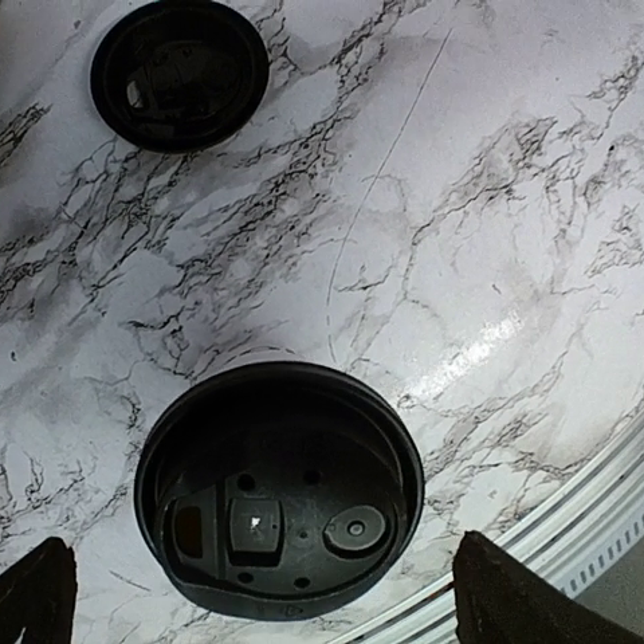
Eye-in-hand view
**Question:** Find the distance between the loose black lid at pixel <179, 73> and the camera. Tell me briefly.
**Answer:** Roughly 0.212 meters.

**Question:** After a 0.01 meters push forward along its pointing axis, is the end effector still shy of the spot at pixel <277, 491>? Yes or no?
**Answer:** Yes.

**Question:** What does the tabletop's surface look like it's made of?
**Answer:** Marble or a marble-effect material

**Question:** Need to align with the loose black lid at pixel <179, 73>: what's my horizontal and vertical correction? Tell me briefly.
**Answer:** Go 0.044 meters left and 0.123 meters up.

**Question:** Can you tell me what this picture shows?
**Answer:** Two round black objects, the nearer one resembling an upturned cup lid, sit on a white and grey marble-patterned surface with dark gripper fingers at the bottom corners.

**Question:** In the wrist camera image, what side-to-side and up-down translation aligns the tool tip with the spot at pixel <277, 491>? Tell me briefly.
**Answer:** Move the gripper 0.004 meters right and 0.001 meters up.

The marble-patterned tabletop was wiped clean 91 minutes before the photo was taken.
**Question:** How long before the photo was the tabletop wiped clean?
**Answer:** It was wiped clean 91 minutes before the photo.

